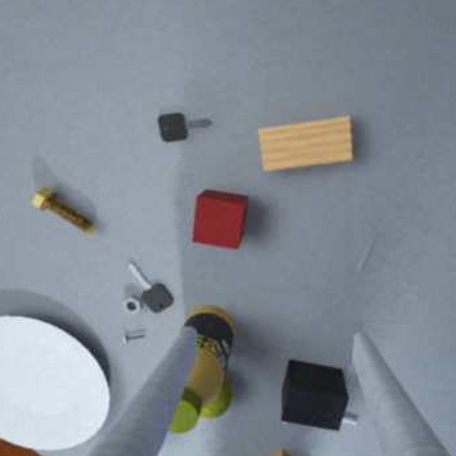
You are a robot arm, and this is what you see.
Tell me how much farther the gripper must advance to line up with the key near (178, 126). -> Around 0.178 metres
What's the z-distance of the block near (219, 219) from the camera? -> Around 0.294 metres
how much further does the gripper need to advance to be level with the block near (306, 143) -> Around 0.154 metres
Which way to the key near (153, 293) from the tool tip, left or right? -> Left
